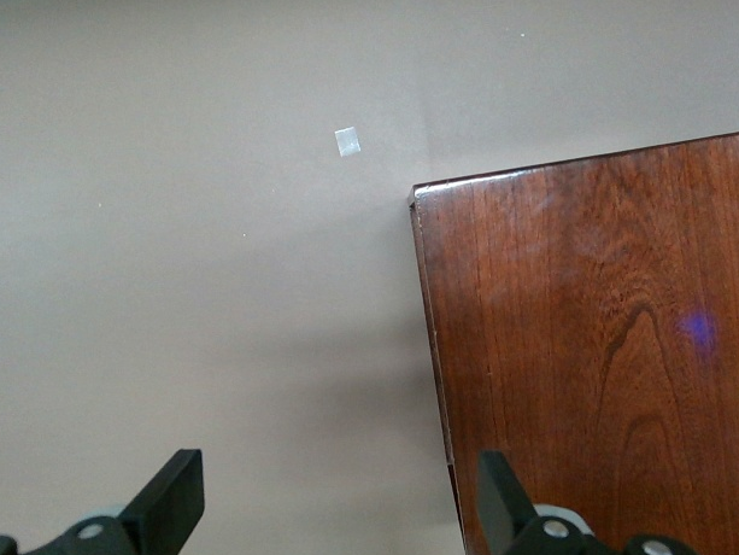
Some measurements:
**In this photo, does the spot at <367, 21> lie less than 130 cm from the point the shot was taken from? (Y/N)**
Y

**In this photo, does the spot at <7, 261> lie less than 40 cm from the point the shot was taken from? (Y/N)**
N

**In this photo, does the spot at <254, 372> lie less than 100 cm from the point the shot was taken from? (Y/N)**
Y

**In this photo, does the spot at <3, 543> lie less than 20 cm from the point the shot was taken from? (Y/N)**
Y

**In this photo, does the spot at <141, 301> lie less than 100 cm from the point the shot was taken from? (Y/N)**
Y

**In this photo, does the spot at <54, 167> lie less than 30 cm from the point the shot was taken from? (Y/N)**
N

